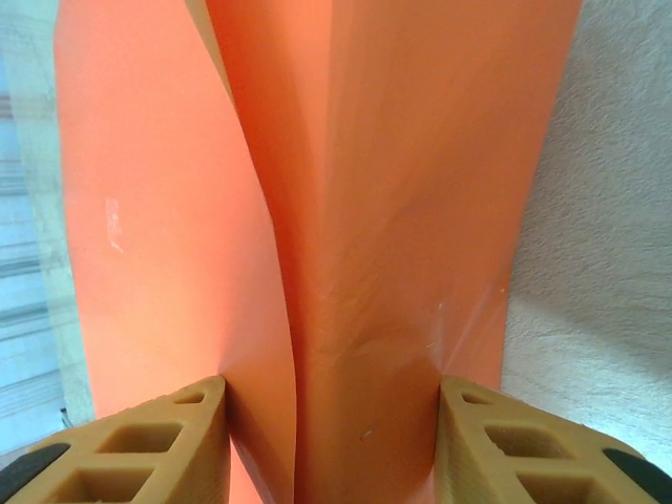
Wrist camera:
[request] how far the paper seen at [368, 210] from the surface at [230, 417]
Answer in metres. Just the number.
[reply] 0.057
[request] Where along the depth axis is the paper seen at [368, 210], counting from the camera? Answer in metres. Just the number.
[reply] 0.064
[request] Checking: how far is the surface at [658, 123] from the surface at [516, 147]? Answer in metres. Just the number.
[reply] 0.030
[request] At what distance from the camera does the surface at [230, 417] appear? Answer in metres. Just the number.
[reply] 0.090
